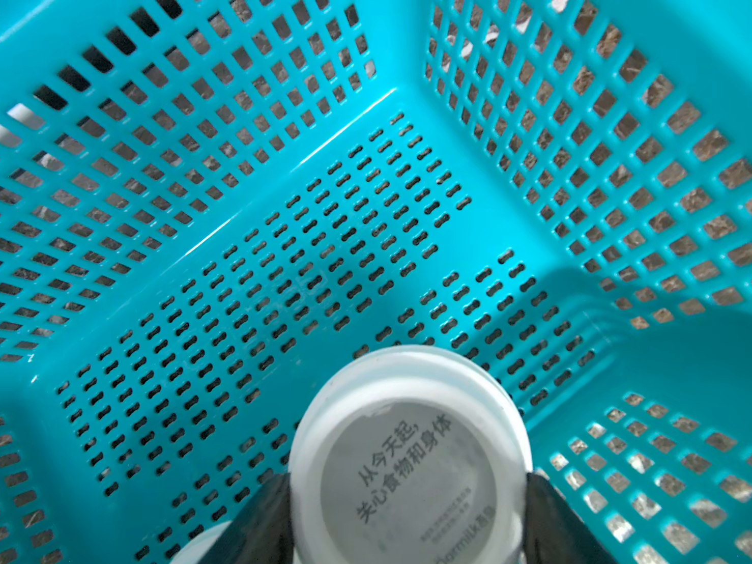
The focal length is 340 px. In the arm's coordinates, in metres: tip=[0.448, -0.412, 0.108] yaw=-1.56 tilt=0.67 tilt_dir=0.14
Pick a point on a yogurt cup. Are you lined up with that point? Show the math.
Yogurt cup: at (407, 423)
Spot straight below the gripper: (411, 487)
Offset right in the picture: about -0.001 m
Offset up in the picture: about 0.016 m
Picture right, in the arm's axes = (cos(yaw), sin(yaw)) = (cos(-1.56), sin(-1.56)) = (0.011, -1.000)
Picture up, in the arm's axes = (-sin(yaw), cos(yaw)) = (1.000, 0.011)
Move = offset right * picture right + offset up * picture up = -0.001 * (0.011, -1.000) + 0.016 * (1.000, 0.011) = (0.016, 0.001) m
New position = tip + move = (0.448, -0.412) + (0.016, 0.001) = (0.464, -0.411) m
Distance to move = sqrt(0.016^2 + 0.001^2) = 0.016 m
Lined up (within 0.02 m)? 0.016 < 0.02, so yes
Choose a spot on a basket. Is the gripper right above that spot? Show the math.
Basket: at (618, 159)
Spot straight below the gripper: (411, 487)
Offset right in the picture: about 0.073 m
Offset up in the picture: about 0.098 m
Picture right, in the arm's axes = (cos(yaw), sin(yaw)) = (cos(-1.56), sin(-1.56)) = (0.011, -1.000)
Picture up, in the arm's axes = (-sin(yaw), cos(yaw)) = (1.000, 0.011)
Move = offset right * picture right + offset up * picture up = 0.073 * (0.011, -1.000) + 0.098 * (1.000, 0.011) = (0.099, -0.072) m
New position = tip + move = (0.448, -0.412) + (0.099, -0.072) = (0.547, -0.484) m
Distance to move = sqrt(0.099^2 + (-0.072)^2) = 0.122 m
Lined up (within 0.02 m)? 0.122 >= 0.02, so no
